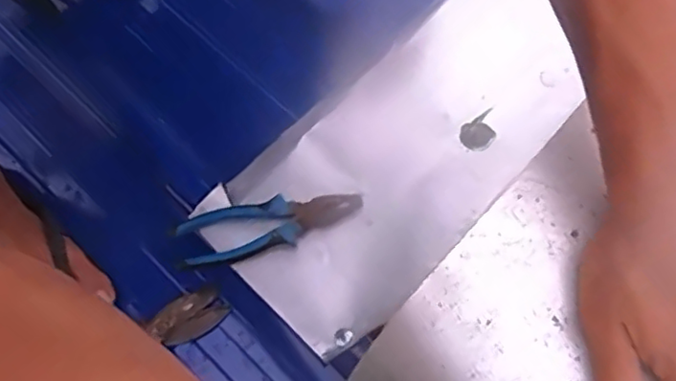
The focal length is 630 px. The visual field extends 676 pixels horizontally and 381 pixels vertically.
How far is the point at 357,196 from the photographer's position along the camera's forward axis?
634 millimetres

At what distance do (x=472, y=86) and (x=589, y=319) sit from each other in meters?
0.41

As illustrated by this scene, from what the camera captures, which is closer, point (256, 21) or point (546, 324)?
point (546, 324)

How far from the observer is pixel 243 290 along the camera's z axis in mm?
669

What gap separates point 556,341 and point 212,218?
39.4cm

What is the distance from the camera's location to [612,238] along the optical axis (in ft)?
0.98

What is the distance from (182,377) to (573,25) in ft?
0.80

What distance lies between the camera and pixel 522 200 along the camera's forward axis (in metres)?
0.34

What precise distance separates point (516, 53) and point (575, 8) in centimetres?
41.2

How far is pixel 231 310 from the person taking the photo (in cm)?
65.9

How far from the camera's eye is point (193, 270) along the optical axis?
2.180 feet

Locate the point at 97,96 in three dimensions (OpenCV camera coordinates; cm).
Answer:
(-27.8, -10.9, 73.1)

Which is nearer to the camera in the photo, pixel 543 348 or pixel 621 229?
pixel 621 229

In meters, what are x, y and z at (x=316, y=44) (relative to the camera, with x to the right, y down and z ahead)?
(-0.025, -0.168, 0.729)

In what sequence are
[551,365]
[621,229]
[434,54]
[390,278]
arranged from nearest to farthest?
[621,229] → [551,365] → [390,278] → [434,54]

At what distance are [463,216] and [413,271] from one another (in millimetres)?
75

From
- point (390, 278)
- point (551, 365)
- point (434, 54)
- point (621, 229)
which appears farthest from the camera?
point (434, 54)

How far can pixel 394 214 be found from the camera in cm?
64.5

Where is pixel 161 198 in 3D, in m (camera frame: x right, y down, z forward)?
(-0.193, 0.009, 0.690)

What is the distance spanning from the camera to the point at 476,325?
1.089 ft

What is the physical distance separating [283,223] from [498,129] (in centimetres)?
24.4

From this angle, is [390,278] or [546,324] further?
[390,278]

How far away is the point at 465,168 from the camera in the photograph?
65.0 centimetres
